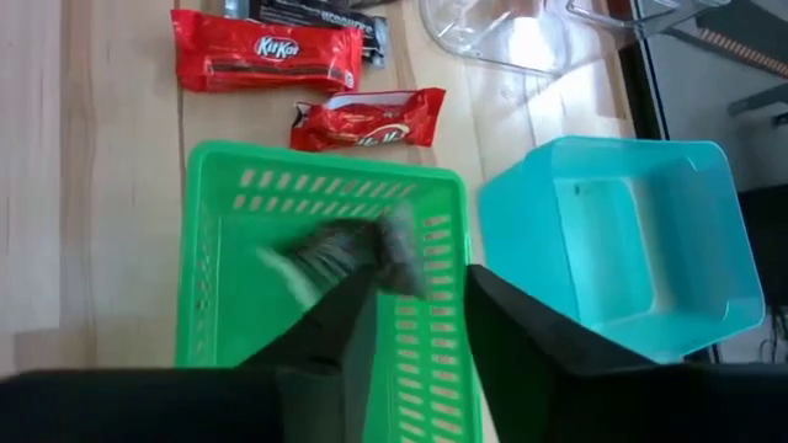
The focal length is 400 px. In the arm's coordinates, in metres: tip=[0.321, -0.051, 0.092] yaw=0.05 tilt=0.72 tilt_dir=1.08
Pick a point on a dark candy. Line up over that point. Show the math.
Dark candy: pixel (351, 251)
Spot straight below the gripper: (329, 300)
Offset right in the image ≈ 0.006 m
Offset up in the image ≈ 0.023 m
Image right, in the arm's axes = (cos(yaw), sin(yaw)) = (cos(0.05), sin(0.05)) = (0.999, 0.050)
Image up, in the arm's axes = (-sin(yaw), cos(yaw)) = (-0.050, 0.999)
Move = offset right * image right + offset up * image up = 0.006 * (0.999, 0.050) + 0.023 * (-0.050, 0.999) = (0.005, 0.023) m
Goal = tip + move = (0.321, -0.051) + (0.005, 0.023) = (0.326, -0.028) m
Length of the move = sqrt(0.005^2 + 0.023^2) = 0.024 m
Lined up before moving (within 0.02 m)? 0.024 >= 0.02, so no
